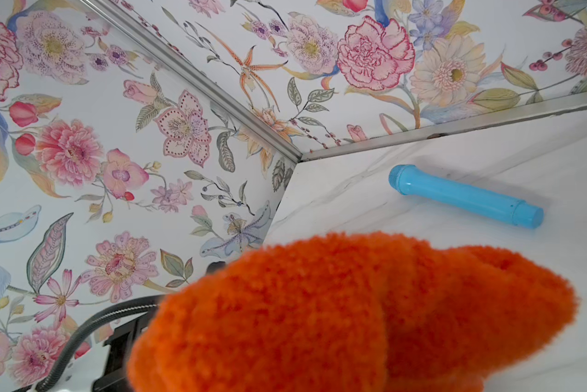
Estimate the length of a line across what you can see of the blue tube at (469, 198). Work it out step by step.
Actual span ≈ 22.6 cm
Edges: (389, 173), (542, 222)
Apparent span = sqrt((542 - 389)^2 + (222 - 173)^2) = 161 px
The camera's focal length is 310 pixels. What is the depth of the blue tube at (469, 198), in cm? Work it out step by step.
Distance = focal length * actual span / apparent span = 310 * 22.6 / 161 = 43.5 cm
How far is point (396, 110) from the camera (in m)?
0.613
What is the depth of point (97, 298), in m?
0.713
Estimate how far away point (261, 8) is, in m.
0.538
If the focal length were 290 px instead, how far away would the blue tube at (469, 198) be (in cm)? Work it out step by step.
Distance = focal length * actual span / apparent span = 290 * 22.6 / 161 = 40.7 cm
